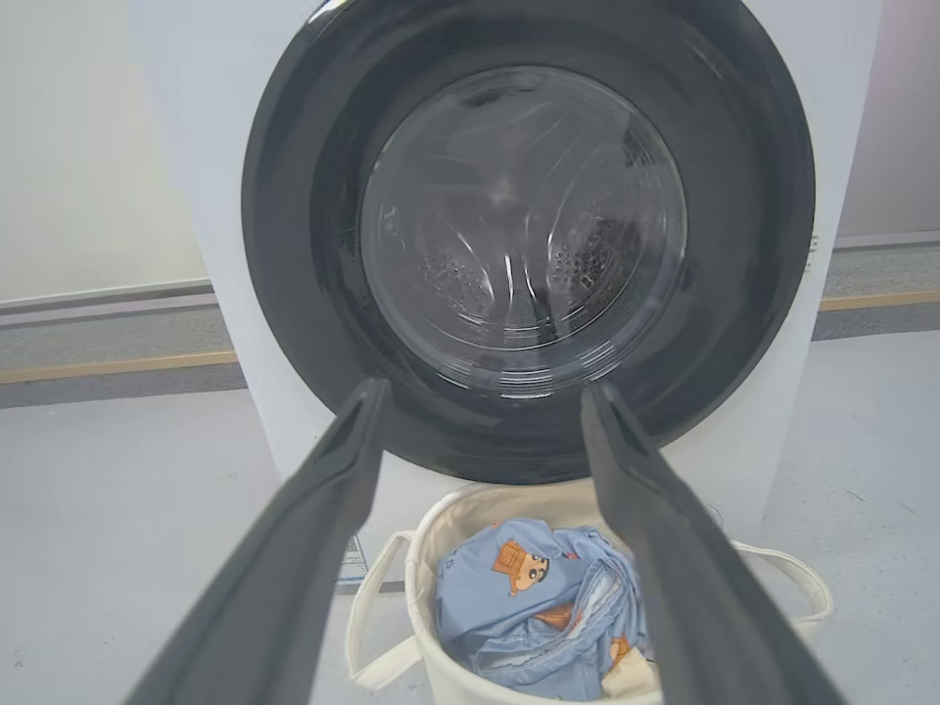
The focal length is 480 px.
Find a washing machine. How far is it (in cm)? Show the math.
Position in the image: (515, 184)
Edges: (211, 280), (822, 280)
Apparent size = 822 - 211 = 611 px
True size ≈ 59.0 cm
Distance = focal length · true size / apparent size = 480 · 59.0 / 611 = 46.4 cm
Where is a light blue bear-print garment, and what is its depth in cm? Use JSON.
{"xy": [528, 571], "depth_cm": 44.4}
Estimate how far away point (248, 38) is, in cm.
36.2
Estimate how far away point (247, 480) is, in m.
0.892
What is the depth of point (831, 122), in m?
0.406
